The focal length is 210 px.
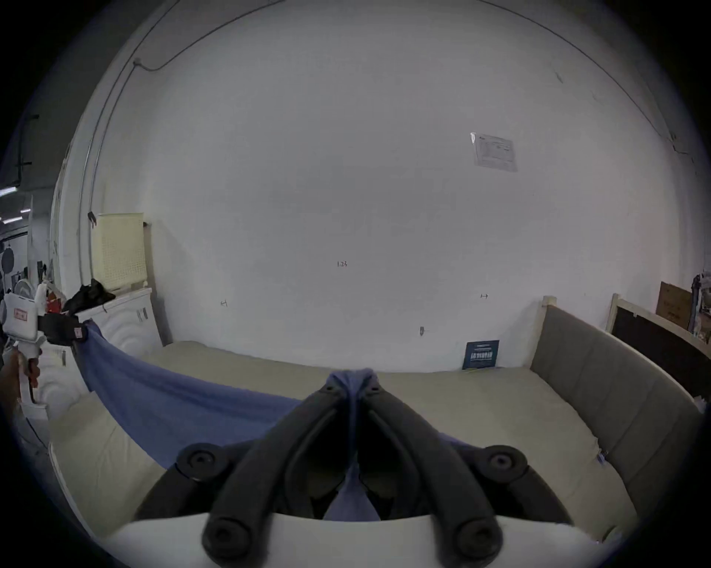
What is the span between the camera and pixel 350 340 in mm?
901

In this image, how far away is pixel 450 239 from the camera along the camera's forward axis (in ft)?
2.521

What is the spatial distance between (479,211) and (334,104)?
30.29 inches

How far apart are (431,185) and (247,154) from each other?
83.2 centimetres

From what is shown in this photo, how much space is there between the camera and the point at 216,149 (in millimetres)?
783

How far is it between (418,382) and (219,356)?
39.11 inches

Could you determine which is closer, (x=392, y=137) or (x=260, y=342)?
(x=392, y=137)

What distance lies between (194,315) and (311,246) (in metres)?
0.860

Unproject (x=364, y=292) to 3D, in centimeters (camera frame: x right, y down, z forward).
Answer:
(3.6, 3.3, 85.2)

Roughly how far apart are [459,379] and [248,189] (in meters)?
1.245

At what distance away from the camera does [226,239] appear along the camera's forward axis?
0.877 m

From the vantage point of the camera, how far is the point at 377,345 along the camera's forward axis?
0.893 meters

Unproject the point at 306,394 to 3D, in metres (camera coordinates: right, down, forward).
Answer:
(-0.187, 0.416, 0.717)

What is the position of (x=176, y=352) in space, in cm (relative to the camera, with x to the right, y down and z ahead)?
(-100.7, 38.5, 86.2)

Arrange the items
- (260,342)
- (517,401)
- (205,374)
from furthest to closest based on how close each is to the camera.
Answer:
(260,342)
(205,374)
(517,401)

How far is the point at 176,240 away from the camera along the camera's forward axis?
0.921 meters

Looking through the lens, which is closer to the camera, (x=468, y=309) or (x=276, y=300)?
(x=468, y=309)

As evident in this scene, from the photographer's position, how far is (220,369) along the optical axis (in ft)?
2.673

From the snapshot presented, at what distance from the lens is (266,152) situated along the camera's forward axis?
2.522 ft

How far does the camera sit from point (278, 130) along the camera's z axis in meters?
0.741

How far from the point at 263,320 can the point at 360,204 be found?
68.9 cm

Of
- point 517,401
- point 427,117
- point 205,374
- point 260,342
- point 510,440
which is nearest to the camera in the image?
point 510,440
